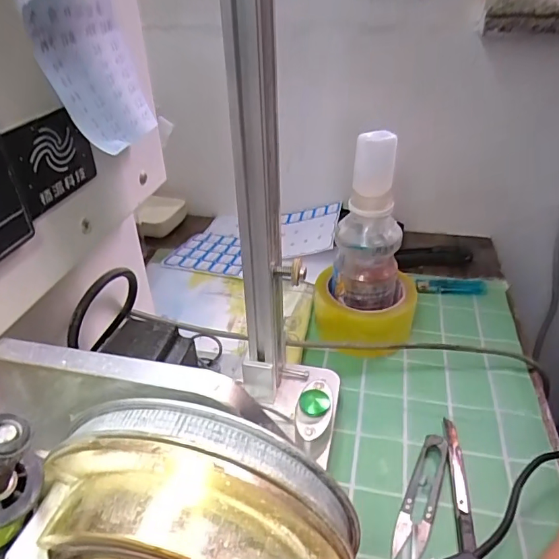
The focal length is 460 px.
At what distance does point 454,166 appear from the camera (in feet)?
1.85

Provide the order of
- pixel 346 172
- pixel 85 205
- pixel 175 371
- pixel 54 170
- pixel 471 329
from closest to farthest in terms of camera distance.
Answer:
pixel 175 371 < pixel 54 170 < pixel 85 205 < pixel 471 329 < pixel 346 172

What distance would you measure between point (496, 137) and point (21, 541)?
1.869 feet

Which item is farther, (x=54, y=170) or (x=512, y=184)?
(x=512, y=184)

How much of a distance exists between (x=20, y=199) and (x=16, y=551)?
138mm

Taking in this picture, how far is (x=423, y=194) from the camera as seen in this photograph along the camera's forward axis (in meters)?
0.59

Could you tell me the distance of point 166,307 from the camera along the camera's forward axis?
1.687ft

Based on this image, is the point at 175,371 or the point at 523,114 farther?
the point at 523,114

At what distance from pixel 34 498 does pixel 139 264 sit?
268mm

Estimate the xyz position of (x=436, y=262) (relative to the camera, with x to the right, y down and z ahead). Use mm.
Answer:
(193, -21, 572)

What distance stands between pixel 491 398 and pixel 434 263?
0.20 metres

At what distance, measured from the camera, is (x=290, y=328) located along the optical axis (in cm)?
48.3

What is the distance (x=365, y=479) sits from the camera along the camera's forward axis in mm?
355

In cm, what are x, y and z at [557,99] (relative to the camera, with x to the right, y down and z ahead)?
(30.0, -19.5, 50.2)

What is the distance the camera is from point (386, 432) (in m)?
0.39

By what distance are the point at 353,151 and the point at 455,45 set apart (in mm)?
227

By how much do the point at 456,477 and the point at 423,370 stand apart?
0.11 meters

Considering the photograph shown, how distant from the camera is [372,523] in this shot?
0.33 metres

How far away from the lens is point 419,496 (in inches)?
13.45

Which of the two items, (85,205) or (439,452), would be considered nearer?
(85,205)

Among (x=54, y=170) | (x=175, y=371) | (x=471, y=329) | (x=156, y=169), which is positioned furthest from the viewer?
(x=471, y=329)

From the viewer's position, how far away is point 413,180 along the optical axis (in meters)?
0.57

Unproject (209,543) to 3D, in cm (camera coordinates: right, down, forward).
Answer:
(-2.0, 7.6, 13.3)
